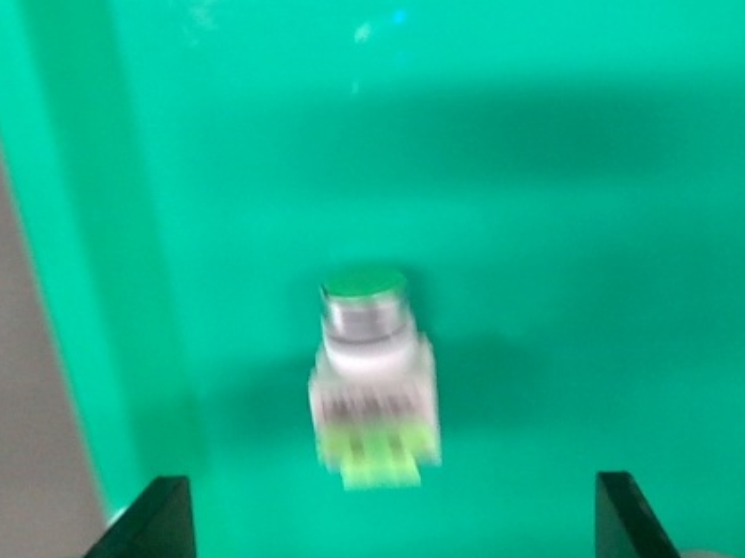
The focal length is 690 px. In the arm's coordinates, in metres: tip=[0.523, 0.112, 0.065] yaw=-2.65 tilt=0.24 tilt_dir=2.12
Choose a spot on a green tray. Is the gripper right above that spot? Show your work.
Green tray: pixel (646, 86)
Going straight down, the gripper lands at: (402, 421)
Offset right in the image: about 0.074 m
Offset up in the image: about 0.093 m
Image right, in the arm's axes = (cos(yaw), sin(yaw)) = (cos(-2.65), sin(-2.65)) = (-0.882, -0.472)
Image up, in the arm's axes = (-sin(yaw), cos(yaw)) = (0.472, -0.882)
Move = offset right * image right + offset up * image up = 0.074 * (-0.882, -0.472) + 0.093 * (0.472, -0.882) = (-0.021, -0.117) m
Goal = tip + move = (0.523, 0.112) + (-0.021, -0.117) = (0.502, -0.005) m
Distance to move = sqrt((-0.021)^2 + (-0.117)^2) = 0.119 m
Lined up (within 0.02 m)? 0.119 >= 0.02, so no
